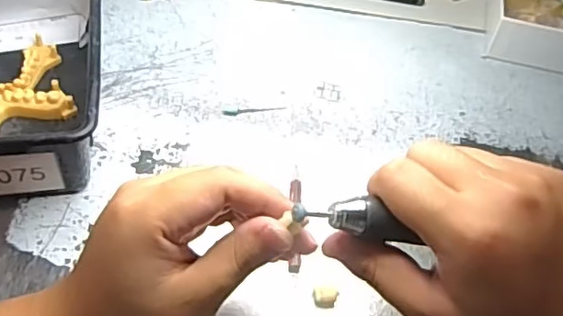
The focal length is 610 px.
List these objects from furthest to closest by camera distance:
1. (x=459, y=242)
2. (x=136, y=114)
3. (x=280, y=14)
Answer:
(x=280, y=14), (x=136, y=114), (x=459, y=242)

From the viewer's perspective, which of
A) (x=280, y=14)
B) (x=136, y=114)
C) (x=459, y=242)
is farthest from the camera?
(x=280, y=14)

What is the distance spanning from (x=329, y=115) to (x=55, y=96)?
0.669 feet

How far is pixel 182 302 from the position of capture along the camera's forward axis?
0.271 metres

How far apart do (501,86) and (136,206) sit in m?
0.343

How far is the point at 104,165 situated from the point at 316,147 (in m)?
0.151

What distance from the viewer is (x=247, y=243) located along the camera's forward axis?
0.908 feet

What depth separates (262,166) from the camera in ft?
1.392

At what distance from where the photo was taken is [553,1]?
0.560m

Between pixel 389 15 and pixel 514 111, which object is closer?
pixel 514 111

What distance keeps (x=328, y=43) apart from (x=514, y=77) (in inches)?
6.01

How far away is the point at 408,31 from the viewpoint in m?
0.536

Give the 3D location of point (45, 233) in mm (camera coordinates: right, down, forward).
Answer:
(-150, 48, 381)

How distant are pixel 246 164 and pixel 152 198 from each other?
16.2 cm

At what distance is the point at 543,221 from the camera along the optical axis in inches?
10.20

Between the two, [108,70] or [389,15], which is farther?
[389,15]

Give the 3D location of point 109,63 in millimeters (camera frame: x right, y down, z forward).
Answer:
(-141, -77, 483)

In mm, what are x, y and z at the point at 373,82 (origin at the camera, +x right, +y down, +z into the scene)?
(73, -62, 491)

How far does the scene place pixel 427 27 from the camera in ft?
1.781

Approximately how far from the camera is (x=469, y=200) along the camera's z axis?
0.258 meters

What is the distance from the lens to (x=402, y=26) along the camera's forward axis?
541 mm

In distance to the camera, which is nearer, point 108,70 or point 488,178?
point 488,178

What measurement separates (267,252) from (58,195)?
0.187 m
